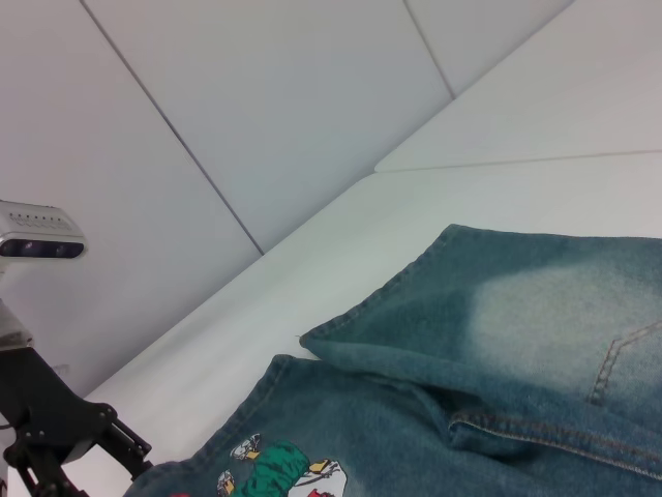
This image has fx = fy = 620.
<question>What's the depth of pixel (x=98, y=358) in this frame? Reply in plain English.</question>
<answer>Estimated at 80.2 centimetres.</answer>
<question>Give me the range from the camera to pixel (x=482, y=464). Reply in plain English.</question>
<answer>Looks like 30.7 centimetres.</answer>
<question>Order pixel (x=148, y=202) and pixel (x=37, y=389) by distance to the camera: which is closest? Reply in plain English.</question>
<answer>Pixel (x=37, y=389).</answer>
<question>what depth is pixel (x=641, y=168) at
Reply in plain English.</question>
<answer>It's roughly 49.9 centimetres from the lens.</answer>
